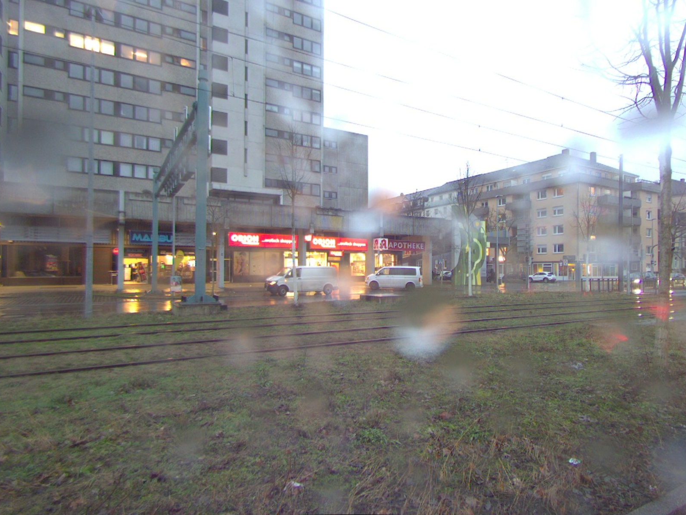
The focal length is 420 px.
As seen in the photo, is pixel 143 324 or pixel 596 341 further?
pixel 143 324

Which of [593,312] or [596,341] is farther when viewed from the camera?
[593,312]

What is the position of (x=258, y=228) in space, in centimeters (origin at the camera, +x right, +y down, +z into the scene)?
(-822, -268, 4146)

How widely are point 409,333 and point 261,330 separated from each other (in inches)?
122

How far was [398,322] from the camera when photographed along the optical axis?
10.3 m

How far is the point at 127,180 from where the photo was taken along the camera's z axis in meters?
41.4

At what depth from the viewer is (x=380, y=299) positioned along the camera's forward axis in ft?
56.0

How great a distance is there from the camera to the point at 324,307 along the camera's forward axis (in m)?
14.4

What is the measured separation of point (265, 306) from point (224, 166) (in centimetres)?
3160

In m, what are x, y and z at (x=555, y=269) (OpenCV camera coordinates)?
(32.73, 1.79, 63.95)

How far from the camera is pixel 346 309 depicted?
1325 centimetres

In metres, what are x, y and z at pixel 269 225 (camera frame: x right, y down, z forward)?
(-7.12, -3.02, 41.44)

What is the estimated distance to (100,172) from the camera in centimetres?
4032

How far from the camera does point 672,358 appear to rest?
6417mm

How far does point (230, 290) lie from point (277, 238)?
873 centimetres

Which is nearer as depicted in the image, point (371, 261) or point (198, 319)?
point (198, 319)

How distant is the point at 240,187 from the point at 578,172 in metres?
48.7

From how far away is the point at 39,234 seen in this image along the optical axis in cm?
2876

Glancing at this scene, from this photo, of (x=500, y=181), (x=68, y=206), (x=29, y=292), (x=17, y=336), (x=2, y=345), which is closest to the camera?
(x=2, y=345)

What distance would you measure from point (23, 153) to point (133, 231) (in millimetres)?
15610

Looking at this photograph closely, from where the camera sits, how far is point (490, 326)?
31.5 ft

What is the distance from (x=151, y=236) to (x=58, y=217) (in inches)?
501

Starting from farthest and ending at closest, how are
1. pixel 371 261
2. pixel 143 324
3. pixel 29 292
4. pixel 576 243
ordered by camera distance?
pixel 576 243, pixel 371 261, pixel 29 292, pixel 143 324
